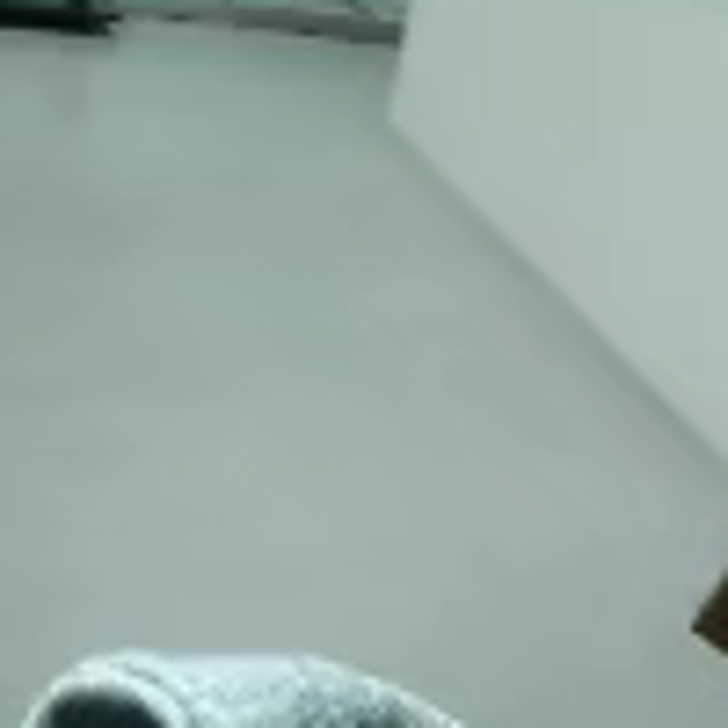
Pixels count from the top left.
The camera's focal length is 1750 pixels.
The depth of the spot at (3, 666) is 1.28 m.
The spot at (396, 637) lies at roughly 1.43 m from the camera.
From the viewpoint of this photo, the spot at (360, 593) is 1.48 m away.
Measured point to point, the spot at (396, 637) and the spot at (549, 658) are 0.13 m apart.
